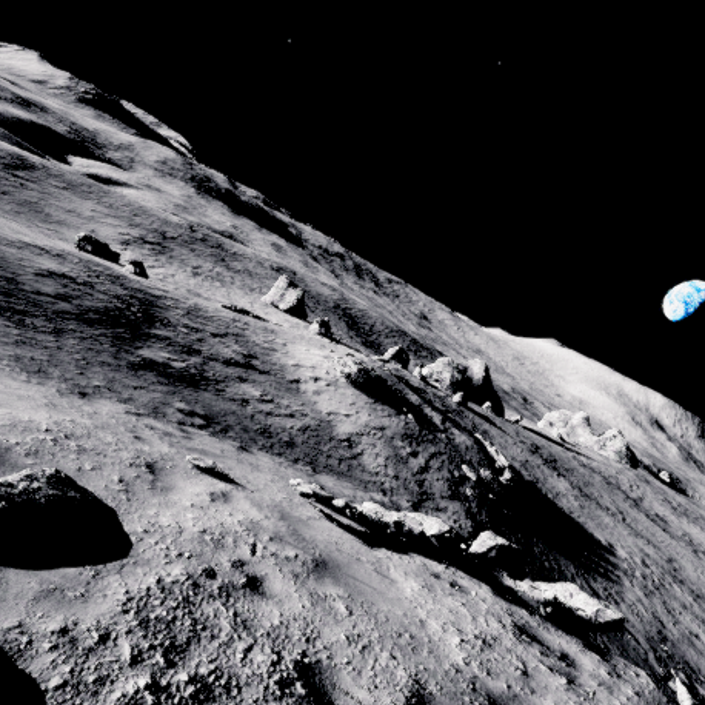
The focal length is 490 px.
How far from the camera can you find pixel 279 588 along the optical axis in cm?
541

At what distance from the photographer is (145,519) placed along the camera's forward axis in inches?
226

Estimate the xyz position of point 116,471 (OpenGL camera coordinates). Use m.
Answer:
(-3.07, -1.58, -6.60)

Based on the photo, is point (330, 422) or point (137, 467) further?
point (330, 422)

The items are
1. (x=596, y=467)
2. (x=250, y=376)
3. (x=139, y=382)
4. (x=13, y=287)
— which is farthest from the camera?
(x=596, y=467)

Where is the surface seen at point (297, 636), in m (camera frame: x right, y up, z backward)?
(-0.51, -2.69, -4.65)

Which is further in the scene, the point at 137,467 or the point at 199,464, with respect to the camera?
the point at 199,464

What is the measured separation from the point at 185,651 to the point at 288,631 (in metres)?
1.12

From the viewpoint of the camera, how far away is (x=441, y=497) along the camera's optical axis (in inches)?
866

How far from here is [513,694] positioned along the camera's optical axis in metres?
5.14

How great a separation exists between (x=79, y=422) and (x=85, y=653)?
509 centimetres

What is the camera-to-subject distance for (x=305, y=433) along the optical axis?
60.4 feet

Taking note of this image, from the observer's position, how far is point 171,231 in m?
81.8

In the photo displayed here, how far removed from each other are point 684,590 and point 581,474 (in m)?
22.2

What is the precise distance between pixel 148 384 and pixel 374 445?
37.1 ft

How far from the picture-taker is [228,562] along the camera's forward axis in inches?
218

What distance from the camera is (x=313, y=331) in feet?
183

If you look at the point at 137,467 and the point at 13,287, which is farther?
the point at 13,287

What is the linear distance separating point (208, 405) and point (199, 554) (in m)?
9.94

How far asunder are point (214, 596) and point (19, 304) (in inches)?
493

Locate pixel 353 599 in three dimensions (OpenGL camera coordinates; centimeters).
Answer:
(2, -300, -593)

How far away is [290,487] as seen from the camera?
34.6 ft

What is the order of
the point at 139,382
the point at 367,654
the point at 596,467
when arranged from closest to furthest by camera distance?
the point at 367,654, the point at 139,382, the point at 596,467
